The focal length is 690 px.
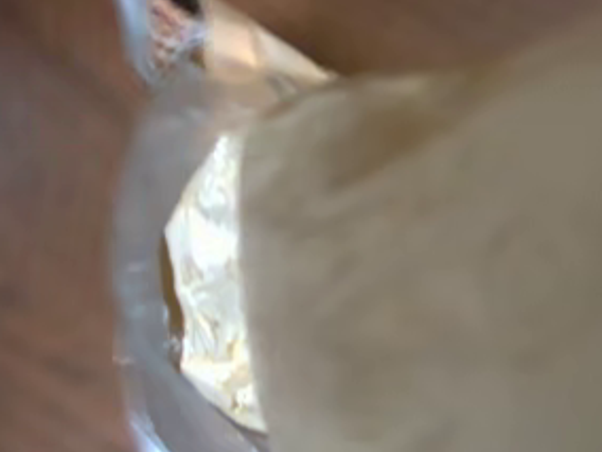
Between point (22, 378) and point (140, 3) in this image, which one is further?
point (22, 378)

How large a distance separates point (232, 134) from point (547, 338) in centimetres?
11.7

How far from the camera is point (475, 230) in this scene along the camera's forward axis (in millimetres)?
189

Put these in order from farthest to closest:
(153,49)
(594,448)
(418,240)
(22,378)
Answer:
(22,378) > (153,49) > (418,240) > (594,448)

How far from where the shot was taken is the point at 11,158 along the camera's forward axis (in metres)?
0.28

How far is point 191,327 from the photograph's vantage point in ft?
0.77

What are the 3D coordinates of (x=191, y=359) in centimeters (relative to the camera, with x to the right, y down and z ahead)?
(-3.6, 4.6, 23.6)

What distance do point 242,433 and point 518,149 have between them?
0.417 ft

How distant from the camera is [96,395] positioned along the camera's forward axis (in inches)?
10.36

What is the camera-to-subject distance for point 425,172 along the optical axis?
19.6 centimetres

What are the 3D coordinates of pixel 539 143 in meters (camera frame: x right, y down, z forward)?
(0.064, -0.022, 0.179)

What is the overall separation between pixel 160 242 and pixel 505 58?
0.426 feet

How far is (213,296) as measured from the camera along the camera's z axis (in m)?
0.23

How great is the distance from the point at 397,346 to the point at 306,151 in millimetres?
65

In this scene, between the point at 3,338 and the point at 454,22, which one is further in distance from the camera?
the point at 3,338

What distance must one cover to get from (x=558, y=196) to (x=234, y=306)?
4.25 inches

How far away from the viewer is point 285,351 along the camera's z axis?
0.706 ft

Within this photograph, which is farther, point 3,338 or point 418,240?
point 3,338

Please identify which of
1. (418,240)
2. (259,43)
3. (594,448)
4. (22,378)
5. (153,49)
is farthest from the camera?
(22,378)

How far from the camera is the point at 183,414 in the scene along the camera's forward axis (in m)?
0.24

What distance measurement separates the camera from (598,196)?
0.17 metres

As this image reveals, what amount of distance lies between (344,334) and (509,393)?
5.2 cm

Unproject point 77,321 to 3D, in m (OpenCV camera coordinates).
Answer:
(-0.083, 0.036, 0.267)
